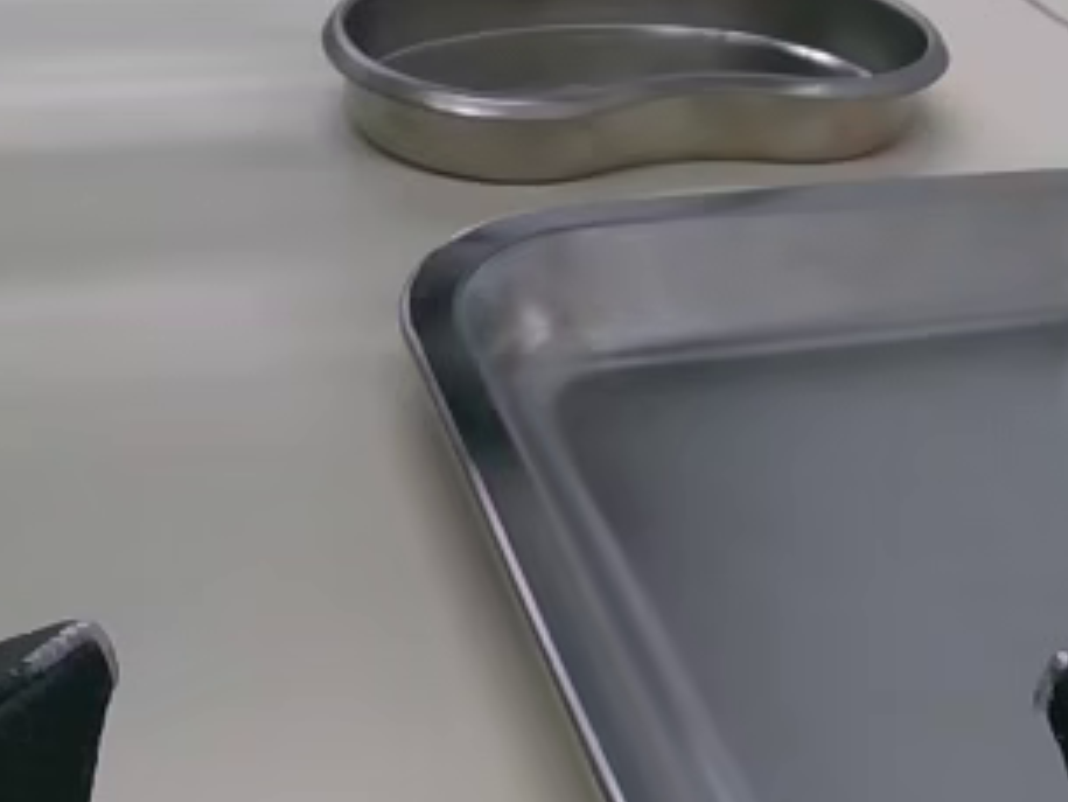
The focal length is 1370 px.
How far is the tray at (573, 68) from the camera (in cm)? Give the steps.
Physical size: about 16.8 cm
Edge pixels: (337, 68), (943, 68)
Size in pixels = 943 - 337 = 606 px
Distance = focal length * physical size / size in pixels = 1370 * 16.8 / 606 = 38.0 cm
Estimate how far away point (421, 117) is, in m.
0.34
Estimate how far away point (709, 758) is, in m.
0.22
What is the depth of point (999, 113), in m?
0.42
